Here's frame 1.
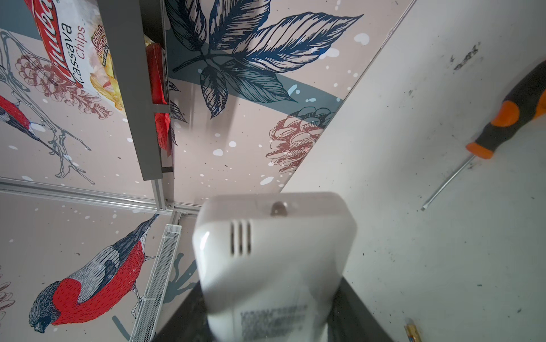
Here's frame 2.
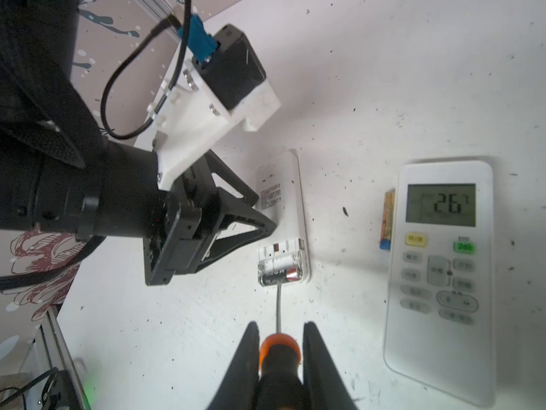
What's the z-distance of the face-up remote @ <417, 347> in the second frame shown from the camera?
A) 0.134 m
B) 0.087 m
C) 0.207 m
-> A
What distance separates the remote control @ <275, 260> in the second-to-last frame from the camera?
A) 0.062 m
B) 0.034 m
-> A
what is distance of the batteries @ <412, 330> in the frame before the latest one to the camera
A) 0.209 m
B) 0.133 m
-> A
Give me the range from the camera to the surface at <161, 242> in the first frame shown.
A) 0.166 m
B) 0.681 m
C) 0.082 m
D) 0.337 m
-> B
